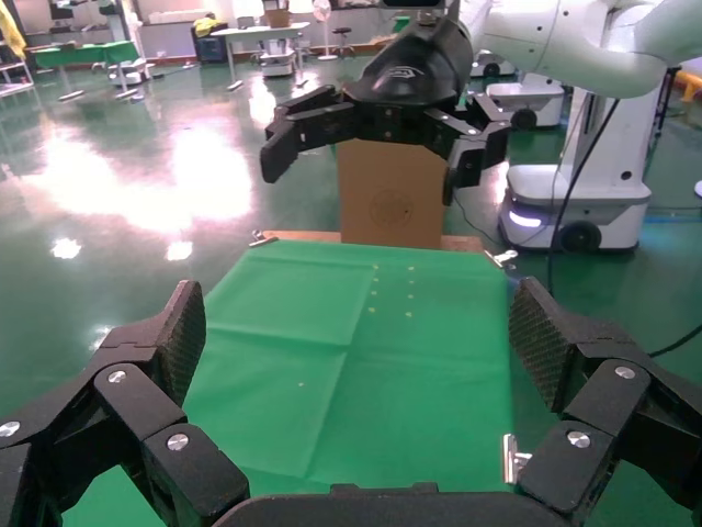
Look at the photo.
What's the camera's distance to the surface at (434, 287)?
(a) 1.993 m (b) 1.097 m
(b)
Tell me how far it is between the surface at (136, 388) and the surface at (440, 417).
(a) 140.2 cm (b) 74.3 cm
(b)
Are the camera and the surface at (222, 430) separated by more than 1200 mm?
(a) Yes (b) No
(b)
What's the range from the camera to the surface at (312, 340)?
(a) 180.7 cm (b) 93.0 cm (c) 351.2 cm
(b)
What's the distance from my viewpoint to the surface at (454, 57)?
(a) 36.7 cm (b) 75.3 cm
(a)
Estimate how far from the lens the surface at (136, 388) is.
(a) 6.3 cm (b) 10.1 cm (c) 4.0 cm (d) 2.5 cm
(b)
